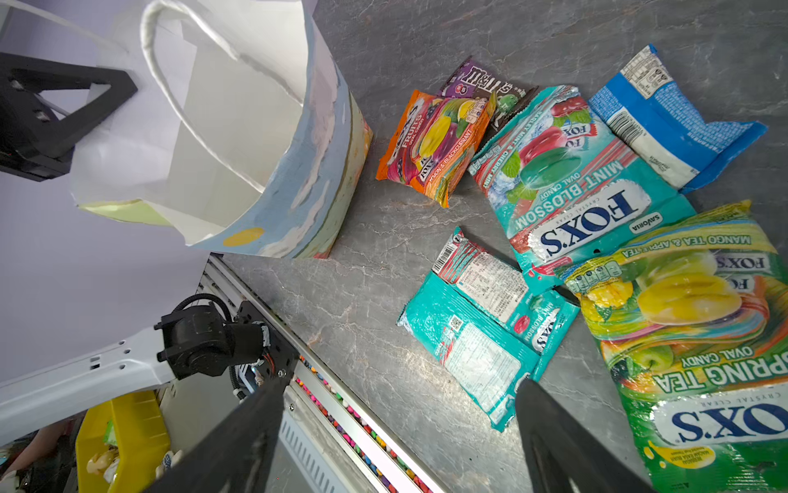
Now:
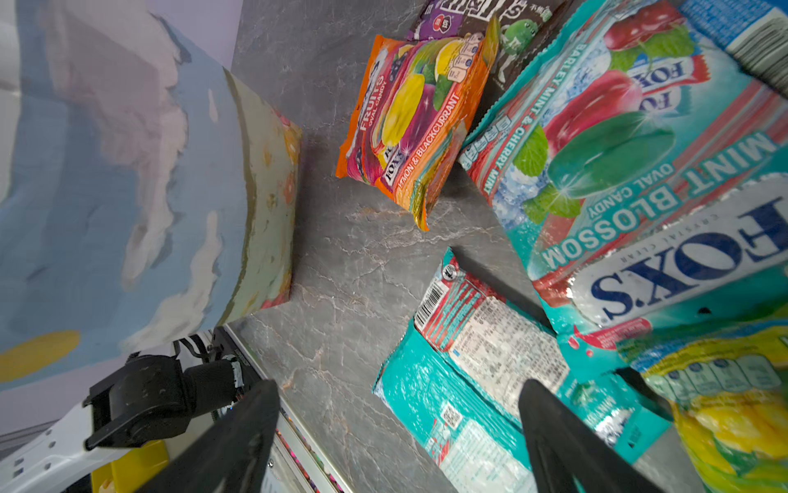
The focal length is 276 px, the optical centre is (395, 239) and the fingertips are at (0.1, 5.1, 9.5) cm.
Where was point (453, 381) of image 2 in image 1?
[458, 300]
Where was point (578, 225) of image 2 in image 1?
[534, 204]
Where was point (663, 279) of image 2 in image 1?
[576, 231]
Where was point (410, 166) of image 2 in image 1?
[438, 169]
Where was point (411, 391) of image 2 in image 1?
[427, 312]
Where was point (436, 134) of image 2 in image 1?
[457, 151]
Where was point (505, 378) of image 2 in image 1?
[491, 295]
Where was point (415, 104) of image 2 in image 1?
[444, 133]
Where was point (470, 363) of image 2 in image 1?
[470, 288]
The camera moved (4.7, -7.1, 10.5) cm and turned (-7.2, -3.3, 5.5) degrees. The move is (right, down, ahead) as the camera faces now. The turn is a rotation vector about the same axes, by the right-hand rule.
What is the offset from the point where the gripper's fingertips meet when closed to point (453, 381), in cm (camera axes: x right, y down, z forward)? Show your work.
Same point in image 1: (458, 300)
Lens distortion: small
Corrected for the turn = (458, 300) rotated by (7.2, 3.3, -5.5) degrees = (478, 258)
Disparity in y = 258 − 381 = -123 px
Pixels from centre = 258 − 239 = 19 px
Depth = (focal length × move down − pixels from centre × move ahead) ÷ disparity = (276 × (-7.1) − 19 × 10.5) ÷ (-123) = (-1959.6 − 199.5) ÷ (-123) = -2159.1 ÷ (-123) = 17.6 cm
Right of the camera ≈ 3.7 cm
Down from the camera ≈ 8.4 cm
From the fingertips = (right, down, depth) − fingertips = (3.7, 8.4, 17.6) − (0.1, 5.1, 9.5) = (3.6, 3.3, 8.1) cm
If I closed now, would that point be between the fingertips? no
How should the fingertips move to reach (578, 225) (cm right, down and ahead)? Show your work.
Same point in image 1: (534, 204)
Lens distortion: small
Corrected for the turn = (534, 204) rotated by (7.2, 3.3, -5.5) degrees = (553, 151)
Disparity in y = 151 − 225 = -74 px
Pixels from centre = 151 − 239 = -88 px
Depth = (focal length × move down − pixels from centre × move ahead) ÷ disparity = (276 × (-7.1) − (-88) × 10.5) ÷ (-74) = (-1959.6 − (-924)) ÷ (-74) = -1035.6 ÷ (-74) = 14.0 cm
Right of the camera = (x − centre x) × depth ÷ focal length = (578 − 395) × 14.0 ÷ 276 = 9.3 cm
Down from the camera = (y − centre y) × depth ÷ focal length = (225 − 239) × 14.0 ÷ 276 = -0.7 cm
From the fingertips = (right, down, depth) − fingertips = (9.3, -0.7, 14.0) − (0.1, 5.1, 9.5) = (9.2, -5.8, 4.5) cm
If I closed now, would that point be between the fingertips? no
